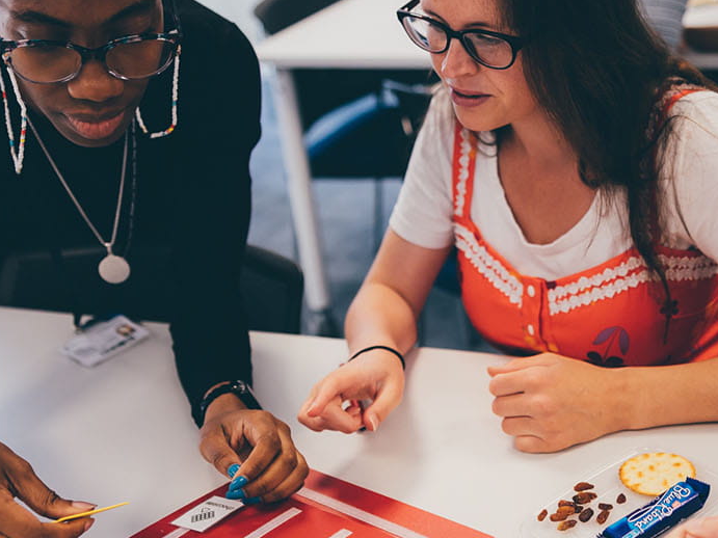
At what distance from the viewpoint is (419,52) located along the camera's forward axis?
8.53 feet

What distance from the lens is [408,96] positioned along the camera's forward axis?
2.33 meters

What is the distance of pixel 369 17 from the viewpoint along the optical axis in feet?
9.87

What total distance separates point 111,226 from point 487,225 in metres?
0.55

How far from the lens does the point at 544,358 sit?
1.10m

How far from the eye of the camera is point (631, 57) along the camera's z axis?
1.21 m

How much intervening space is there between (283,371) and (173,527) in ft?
1.14

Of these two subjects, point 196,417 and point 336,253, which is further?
point 336,253

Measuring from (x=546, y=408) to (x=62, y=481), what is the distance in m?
0.54

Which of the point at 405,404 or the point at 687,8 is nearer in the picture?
the point at 405,404

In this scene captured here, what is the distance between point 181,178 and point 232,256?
4.9 inches

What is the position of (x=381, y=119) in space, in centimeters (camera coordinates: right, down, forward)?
(7, -41, 290)

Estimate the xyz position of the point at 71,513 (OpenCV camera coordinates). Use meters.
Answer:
(-0.27, 0.23, 1.02)

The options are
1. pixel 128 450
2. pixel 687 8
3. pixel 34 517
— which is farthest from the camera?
pixel 687 8

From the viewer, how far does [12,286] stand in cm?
167

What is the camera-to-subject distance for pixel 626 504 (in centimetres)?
97

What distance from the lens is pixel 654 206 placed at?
122 centimetres

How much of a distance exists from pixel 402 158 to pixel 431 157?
4.15 feet

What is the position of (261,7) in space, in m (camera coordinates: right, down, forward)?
(-0.28, -0.75, 3.07)

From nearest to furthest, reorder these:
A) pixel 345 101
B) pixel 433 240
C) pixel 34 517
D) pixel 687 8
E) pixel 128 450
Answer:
pixel 34 517 < pixel 128 450 < pixel 433 240 < pixel 687 8 < pixel 345 101

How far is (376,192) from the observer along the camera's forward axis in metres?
3.38

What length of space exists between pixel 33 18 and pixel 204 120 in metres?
0.29

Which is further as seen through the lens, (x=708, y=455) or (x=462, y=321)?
(x=462, y=321)
